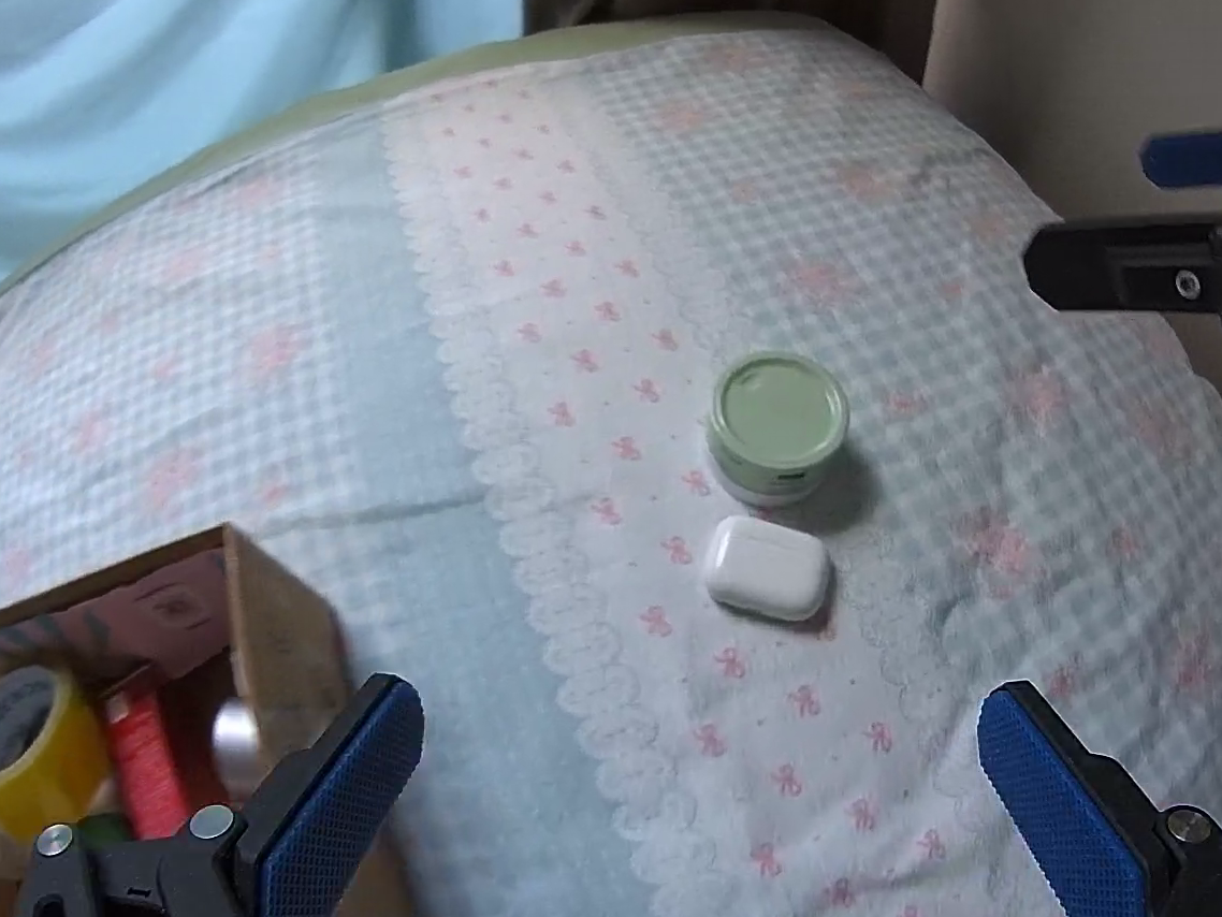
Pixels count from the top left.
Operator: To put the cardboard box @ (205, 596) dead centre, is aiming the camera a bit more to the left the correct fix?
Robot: yes
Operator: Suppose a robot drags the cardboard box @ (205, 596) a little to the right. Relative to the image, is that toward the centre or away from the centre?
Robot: toward the centre
